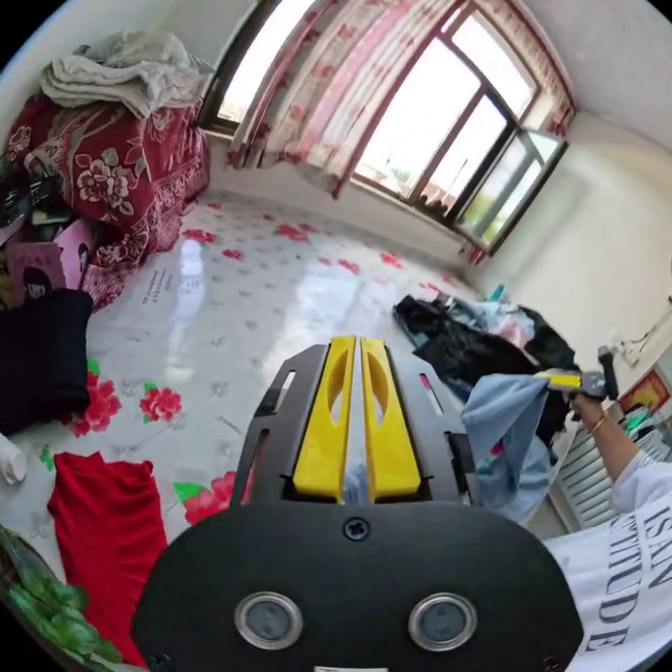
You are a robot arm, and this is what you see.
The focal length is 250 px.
**I need to know which of the spot at pixel x=336, y=263 and the spot at pixel x=476, y=148 is farther from the camera.**
spot at pixel x=476, y=148

**Give me the depth of the spot at pixel x=191, y=155. Measure in metres.**
0.81

**Give me the range from the camera to the spot at pixel x=361, y=241. Measure in metres.**
1.58

**Depth of the spot at pixel x=426, y=449 from the viewer (metres)?**
0.07

**The spot at pixel x=548, y=296 is how far from the camera (metres)?**
1.57

